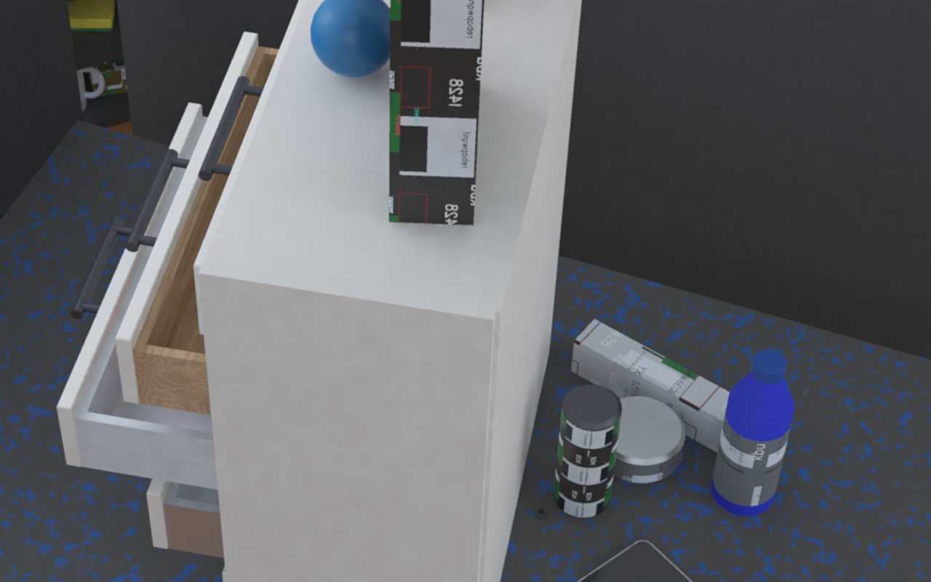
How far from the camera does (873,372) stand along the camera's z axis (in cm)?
199.8

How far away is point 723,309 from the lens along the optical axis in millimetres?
2050

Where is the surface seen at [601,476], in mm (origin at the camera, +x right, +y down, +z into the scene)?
(122, 168, 1816)

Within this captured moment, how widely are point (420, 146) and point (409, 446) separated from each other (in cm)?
23.9

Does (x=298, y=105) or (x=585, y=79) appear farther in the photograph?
(x=585, y=79)

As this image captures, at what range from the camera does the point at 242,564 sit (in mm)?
1640

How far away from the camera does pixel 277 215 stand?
1.44 m

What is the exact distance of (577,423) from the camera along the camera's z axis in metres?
1.77

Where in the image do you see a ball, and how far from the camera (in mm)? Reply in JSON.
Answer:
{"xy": [351, 36], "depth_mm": 1502}

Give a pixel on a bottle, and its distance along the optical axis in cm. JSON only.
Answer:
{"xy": [753, 437], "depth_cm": 178.8}

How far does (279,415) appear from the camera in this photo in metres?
1.49

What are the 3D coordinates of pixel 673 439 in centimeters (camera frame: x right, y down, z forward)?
(19.4, 13.9, 188.3)

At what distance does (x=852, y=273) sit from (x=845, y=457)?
1.013ft

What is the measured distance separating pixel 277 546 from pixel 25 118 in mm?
691

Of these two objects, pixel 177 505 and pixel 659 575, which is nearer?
pixel 177 505

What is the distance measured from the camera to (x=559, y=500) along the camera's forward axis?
6.085 feet

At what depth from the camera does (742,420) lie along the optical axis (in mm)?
1781

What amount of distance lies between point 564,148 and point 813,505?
1.371 feet

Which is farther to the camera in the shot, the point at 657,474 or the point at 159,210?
the point at 657,474
